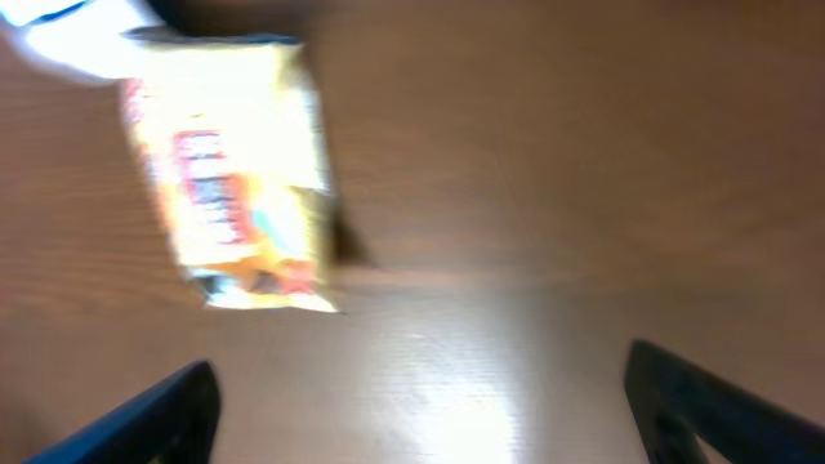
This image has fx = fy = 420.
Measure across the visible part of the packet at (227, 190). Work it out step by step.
True size ≈ 19.6 cm
Edges: (221, 38), (233, 307)
Size in pixels = √((233 − 221)² + (307 − 38)²) = 269 px
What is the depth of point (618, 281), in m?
0.277
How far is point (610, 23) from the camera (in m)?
0.254
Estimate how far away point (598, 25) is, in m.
0.255
